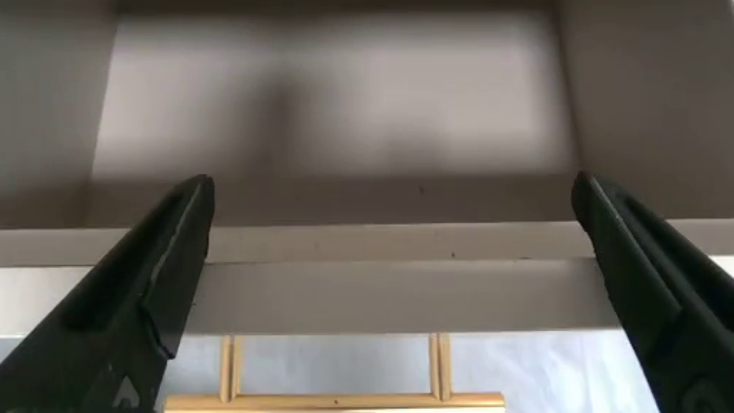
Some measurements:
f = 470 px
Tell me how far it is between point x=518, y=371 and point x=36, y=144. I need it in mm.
The distance is about 569mm.

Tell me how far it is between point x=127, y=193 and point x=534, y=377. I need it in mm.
The distance is about 527mm.

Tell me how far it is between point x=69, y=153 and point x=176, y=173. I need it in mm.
The distance is about 60mm.

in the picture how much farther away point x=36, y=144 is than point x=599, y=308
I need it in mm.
I'd say 119mm.

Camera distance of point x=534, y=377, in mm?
The camera is 602mm from point x=534, y=377.

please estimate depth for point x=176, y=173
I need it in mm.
301mm or so.

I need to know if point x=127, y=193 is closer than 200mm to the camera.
no

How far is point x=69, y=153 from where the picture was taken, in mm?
Around 275mm.

